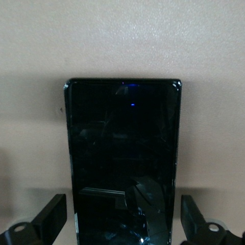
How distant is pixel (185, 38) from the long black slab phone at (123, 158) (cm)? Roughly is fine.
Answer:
The straight-line distance between the long black slab phone at (123, 158) and pixel (185, 38) is 8 centimetres.
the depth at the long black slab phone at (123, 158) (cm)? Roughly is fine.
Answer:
The depth of the long black slab phone at (123, 158) is 13 centimetres.
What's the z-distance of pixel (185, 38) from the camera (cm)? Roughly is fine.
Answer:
From the look of it, pixel (185, 38) is 11 centimetres from the camera.
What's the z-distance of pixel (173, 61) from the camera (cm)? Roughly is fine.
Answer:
From the lens, pixel (173, 61) is about 12 centimetres away.
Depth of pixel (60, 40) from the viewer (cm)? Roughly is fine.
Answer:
Pixel (60, 40) is at a depth of 12 centimetres.
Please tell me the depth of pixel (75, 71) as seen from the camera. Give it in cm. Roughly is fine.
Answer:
Pixel (75, 71) is at a depth of 12 centimetres.
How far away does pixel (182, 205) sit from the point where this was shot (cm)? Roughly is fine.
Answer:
The camera sees pixel (182, 205) at a depth of 14 centimetres.
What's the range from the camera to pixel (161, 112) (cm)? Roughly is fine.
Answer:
The distance between the lens and pixel (161, 112) is 12 centimetres.
